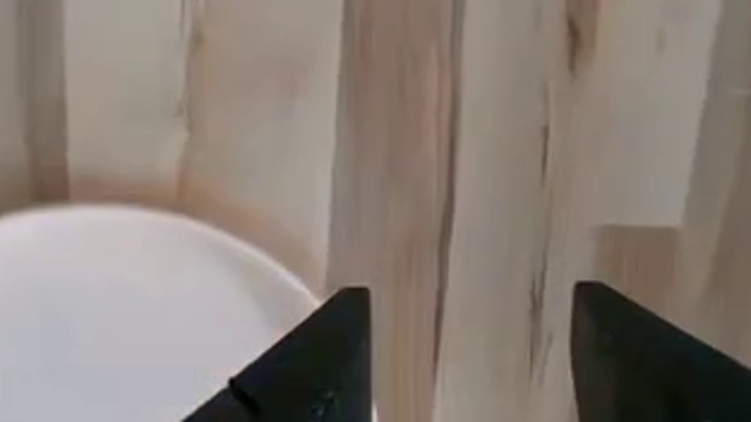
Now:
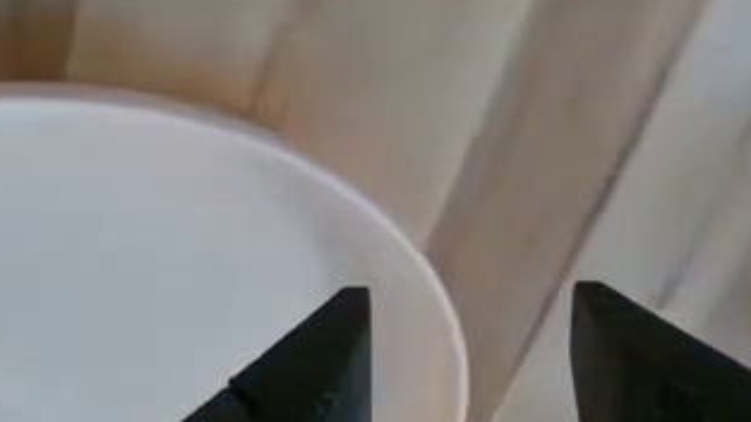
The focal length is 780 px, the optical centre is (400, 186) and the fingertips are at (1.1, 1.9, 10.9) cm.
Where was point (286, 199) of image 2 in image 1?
[218, 265]
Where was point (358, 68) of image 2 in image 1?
[239, 171]
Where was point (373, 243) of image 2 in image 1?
[287, 295]
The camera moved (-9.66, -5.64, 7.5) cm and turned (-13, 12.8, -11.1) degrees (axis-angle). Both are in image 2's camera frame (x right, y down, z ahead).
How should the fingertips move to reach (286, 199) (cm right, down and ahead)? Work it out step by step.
In image 1: (218, 265)
Lens distortion: small
Without the rotation = (218, 265) rotated by (13, -12.8, 11.1) degrees = (23, 29)
Parallax in x = 23 - 286 = -263 px
Pixels from centre = 23 - 400 = -377 px
Depth = (focal length × move right - pixels from centre × move ahead) / parallax = (780 × (-9.66) - (-377) × 7.5) / (-263) = (-7534.8 - (-2827.5)) / (-263) = -4707.3 / (-263) = 17.9 cm
Right of the camera = (x - centre x) × depth / focal length = (286 - 400) × 17.9 / 780 = -2.6 cm
Down from the camera = (y - centre y) × depth / focal length = (199 - 186) × 17.9 / 780 = 0.3 cm
From the fingertips = (right, down, depth) - fingertips = (-2.6, 0.3, 17.9) - (1.1, 1.9, 10.9) = (-3.7, -1.6, 7.0) cm
Would closing now pinch that exact spot? no
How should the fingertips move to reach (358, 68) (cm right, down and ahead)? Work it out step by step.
In image 1: (239, 171)
Lens distortion: small
Without the rotation = (239, 171) rotated by (13, -12.8, 11.1) degrees = (61, -71)
Parallax in x = 61 - 358 = -297 px
Pixels from centre = 61 - 400 = -339 px
Depth = (focal length × move right - pixels from centre × move ahead) / parallax = (780 × (-9.66) - (-339) × 7.5) / (-297) = (-7534.8 - (-2542.5)) / (-297) = -4992.3 / (-297) = 16.8 cm
Right of the camera = (x - centre x) × depth / focal length = (358 - 400) × 16.8 / 780 = -0.9 cm
Down from the camera = (y - centre y) × depth / focal length = (68 - 186) × 16.8 / 780 = -2.5 cm
From the fingertips = (right, down, depth) - fingertips = (-0.9, -2.5, 16.8) - (1.1, 1.9, 10.9) = (-2.0, -4.4, 5.9) cm
Would closing now pinch that exact spot? no
